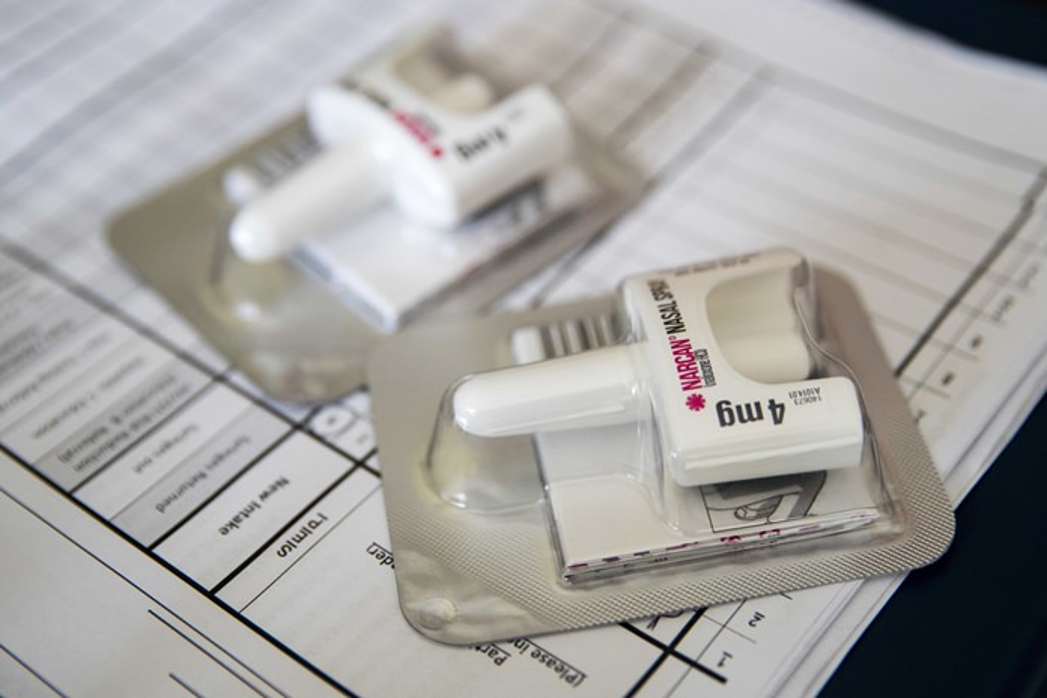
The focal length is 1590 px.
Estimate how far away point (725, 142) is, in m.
0.358
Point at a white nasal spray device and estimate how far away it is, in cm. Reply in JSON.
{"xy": [694, 376], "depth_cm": 26.5}
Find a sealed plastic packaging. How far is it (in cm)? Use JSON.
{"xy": [647, 453], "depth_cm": 27.6}
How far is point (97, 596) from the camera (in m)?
0.278
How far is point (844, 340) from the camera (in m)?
0.304
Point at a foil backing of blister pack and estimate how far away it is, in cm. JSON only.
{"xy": [518, 525], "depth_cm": 27.8}
